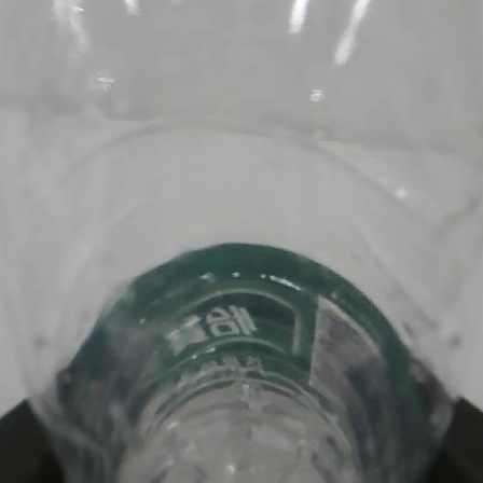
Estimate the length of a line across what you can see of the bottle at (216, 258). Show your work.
True size ≈ 23.4 cm
Edge pixels: (3, 258), (482, 258)
Size in pixels = 482 - 3 = 479 px
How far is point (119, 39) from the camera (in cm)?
35.1
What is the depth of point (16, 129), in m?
0.337
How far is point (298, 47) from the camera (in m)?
0.351
